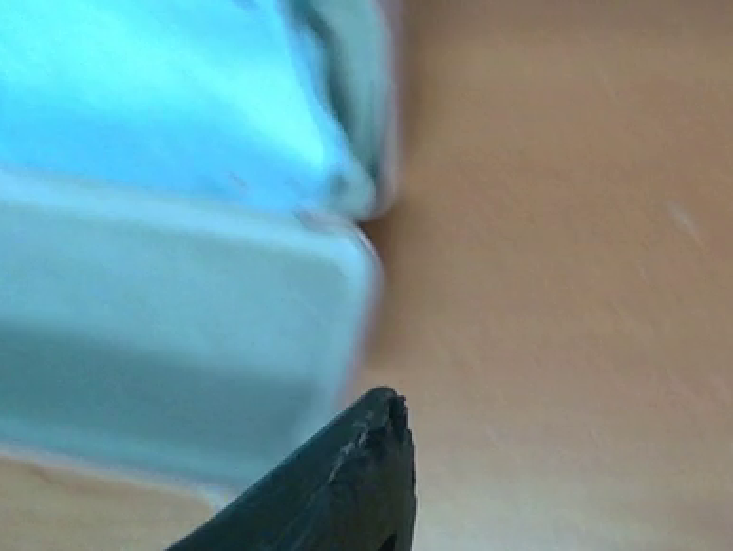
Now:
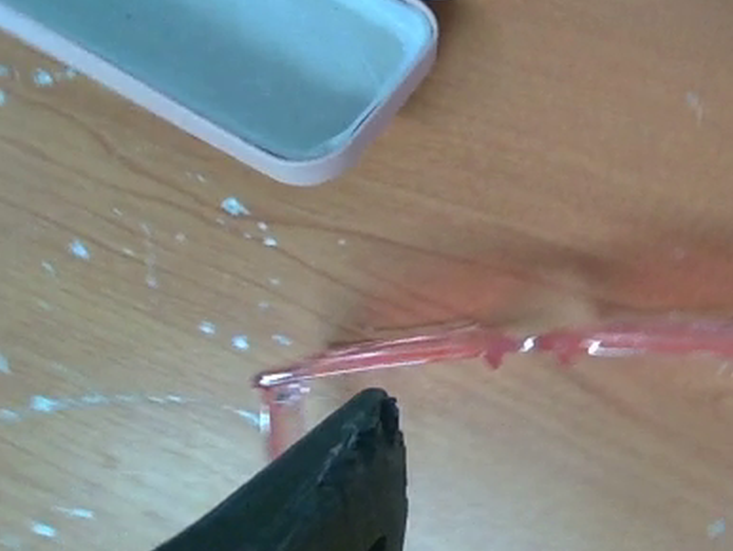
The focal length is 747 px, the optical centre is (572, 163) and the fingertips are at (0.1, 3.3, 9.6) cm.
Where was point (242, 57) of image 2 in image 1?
[169, 362]
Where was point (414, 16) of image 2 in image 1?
[345, 241]
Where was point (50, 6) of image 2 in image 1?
out of view
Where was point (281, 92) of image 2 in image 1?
[228, 388]
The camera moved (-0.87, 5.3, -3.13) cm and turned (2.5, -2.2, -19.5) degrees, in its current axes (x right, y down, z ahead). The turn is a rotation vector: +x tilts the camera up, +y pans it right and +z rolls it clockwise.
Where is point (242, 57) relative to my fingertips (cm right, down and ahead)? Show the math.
Same point in image 1: (169, 362)
Lens distortion: small
Corrected for the turn = (169, 362) rotated by (-2.5, 2.2, 19.5) degrees = (154, 252)
Disparity in y = 252 - 57 = 195 px
Pixels from centre = 252 - 163 = 89 px
Depth = (focal length · move down - pixels from centre · move ahead) / disparity = (747 · 5.3 - 89 · (-3.13)) / 195 = (3959.1 - (-278.57)) / 195 = 4237.67 / 195 = 21.7 cm
Right of the camera = (x - centre x) · depth / focal length = (242 - 572) · 21.7 / 747 = -9.6 cm
Down from the camera = (y - centre y) · depth / focal length = (57 - 163) · 21.7 / 747 = -3.1 cm
Offset = (right, down, depth) - fingertips = (-9.6, -3.1, 21.7) - (0.1, 3.3, 9.6) = (-9.7, -6.4, 12.1) cm
Between the fingers? no
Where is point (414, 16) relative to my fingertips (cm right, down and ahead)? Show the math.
Same point in image 1: (345, 241)
Lens distortion: small
Corrected for the turn = (345, 241) rotated by (-2.5, 2.2, 19.5) degrees = (356, 197)
Disparity in y = 197 - 16 = 181 px
Pixels from centre = 197 - 163 = 34 px
Depth = (focal length · move down - pixels from centre · move ahead) / disparity = (747 · 5.3 - 34 · (-3.13)) / 181 = (3959.1 - (-106.42)) / 181 = 4065.52 / 181 = 22.5 cm
Right of the camera = (x - centre x) · depth / focal length = (414 - 572) · 22.5 / 747 = -4.8 cm
Down from the camera = (y - centre y) · depth / focal length = (16 - 163) · 22.5 / 747 = -4.4 cm
Offset = (right, down, depth) - fingertips = (-4.8, -4.4, 22.5) - (0.1, 3.3, 9.6) = (-4.9, -7.7, 12.9) cm
Between the fingers? no
